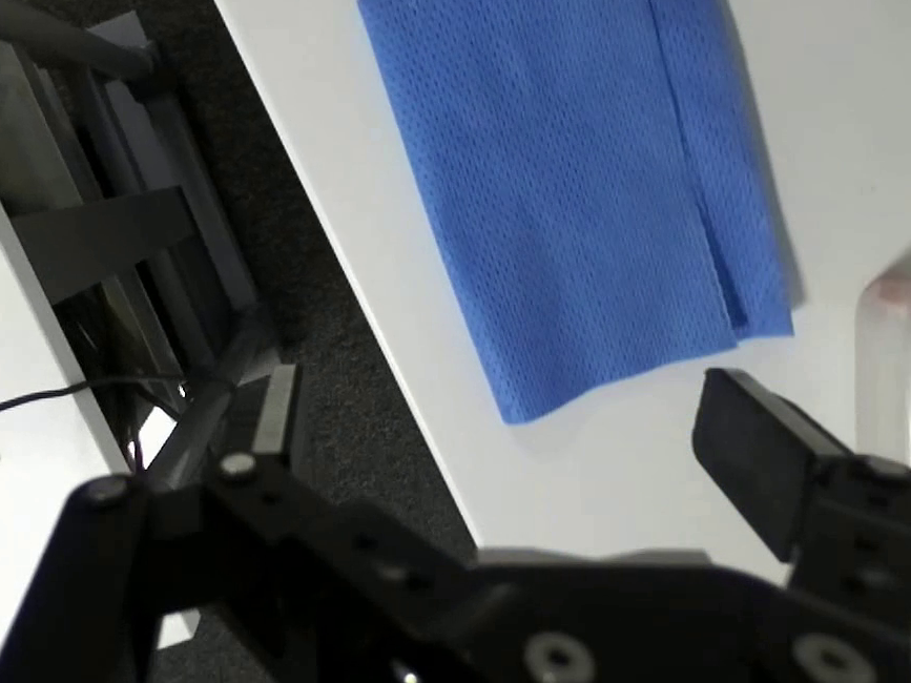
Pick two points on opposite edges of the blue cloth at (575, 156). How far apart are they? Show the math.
Real size ≈ 13.5 cm
Opposite edges: (425, 206), (746, 101)
Size in pixels = √((746 − 425)² + (206 − 101)²) = 338 px
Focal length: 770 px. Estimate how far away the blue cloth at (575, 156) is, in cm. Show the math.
Depth = focal length × real size ÷ size in pixels = 770 × 13.5 ÷ 338 = 30.8 cm
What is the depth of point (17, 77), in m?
0.956
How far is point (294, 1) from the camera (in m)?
0.305
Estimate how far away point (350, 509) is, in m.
0.100
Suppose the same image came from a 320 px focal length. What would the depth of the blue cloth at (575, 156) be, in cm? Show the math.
Depth = focal length × real size ÷ size in pixels = 320 × 13.5 ÷ 338 = 12.8 cm
